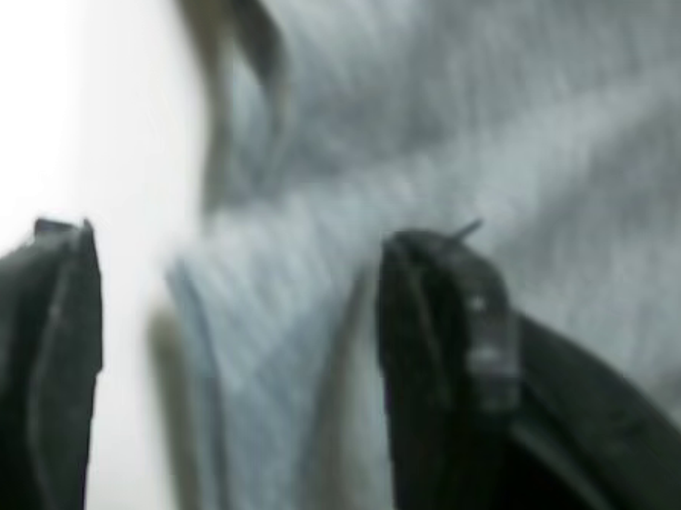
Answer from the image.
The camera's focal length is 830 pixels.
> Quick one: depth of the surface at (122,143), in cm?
roughly 14.5 cm
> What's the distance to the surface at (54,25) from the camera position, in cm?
roughly 14.1 cm
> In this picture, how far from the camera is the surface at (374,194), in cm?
roughly 14.7 cm
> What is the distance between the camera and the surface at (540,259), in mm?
roughly 161 mm
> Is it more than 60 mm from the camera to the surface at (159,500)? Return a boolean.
true
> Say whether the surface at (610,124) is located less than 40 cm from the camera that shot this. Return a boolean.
true
